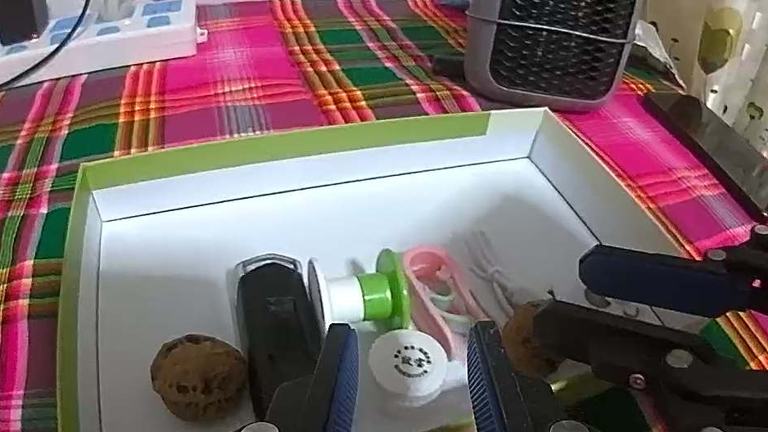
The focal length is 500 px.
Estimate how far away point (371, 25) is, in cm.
43.6
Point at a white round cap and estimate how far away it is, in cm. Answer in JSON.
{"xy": [411, 366], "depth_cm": 15.9}
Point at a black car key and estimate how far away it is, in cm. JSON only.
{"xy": [276, 317], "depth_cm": 16.4}
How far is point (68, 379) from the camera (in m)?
0.122
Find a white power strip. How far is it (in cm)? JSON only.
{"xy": [74, 53], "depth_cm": 30.5}
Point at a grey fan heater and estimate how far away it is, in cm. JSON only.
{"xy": [554, 14], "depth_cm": 30.1}
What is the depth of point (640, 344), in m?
0.124
